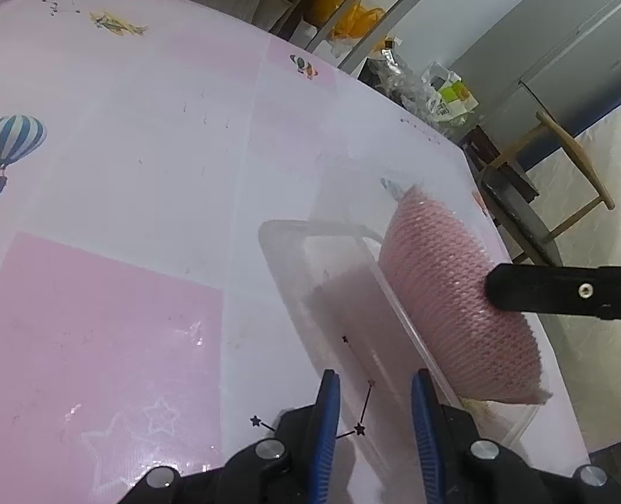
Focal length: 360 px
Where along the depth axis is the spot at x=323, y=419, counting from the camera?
approximately 9.0 centimetres
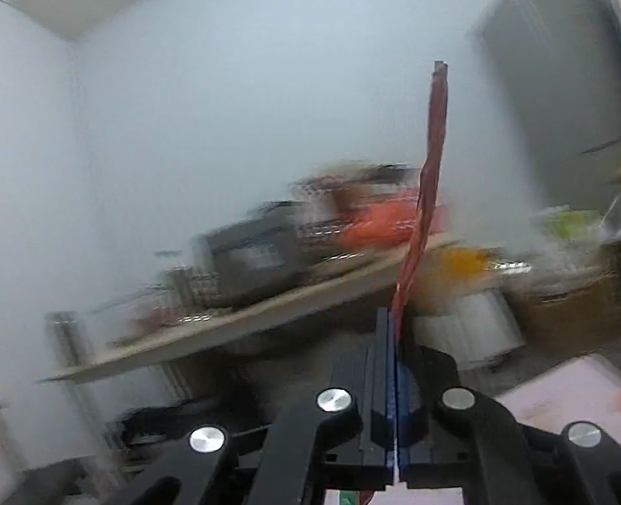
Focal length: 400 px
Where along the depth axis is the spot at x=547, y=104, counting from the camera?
approximately 156.4 centimetres
